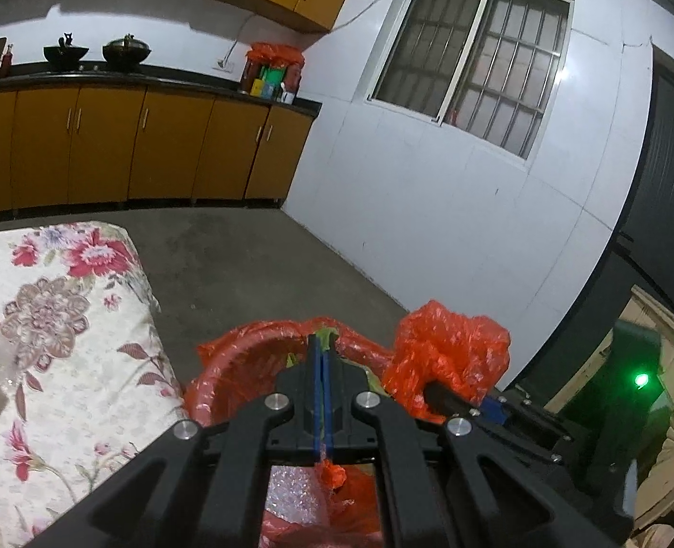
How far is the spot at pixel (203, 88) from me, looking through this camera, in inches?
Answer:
about 50in
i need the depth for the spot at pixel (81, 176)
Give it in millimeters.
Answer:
about 1035mm
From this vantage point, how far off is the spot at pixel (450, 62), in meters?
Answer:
about 1.38m
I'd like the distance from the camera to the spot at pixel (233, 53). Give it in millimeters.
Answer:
about 1640mm
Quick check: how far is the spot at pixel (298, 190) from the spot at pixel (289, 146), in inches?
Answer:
about 13in
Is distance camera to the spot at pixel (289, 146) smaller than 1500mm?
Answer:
no
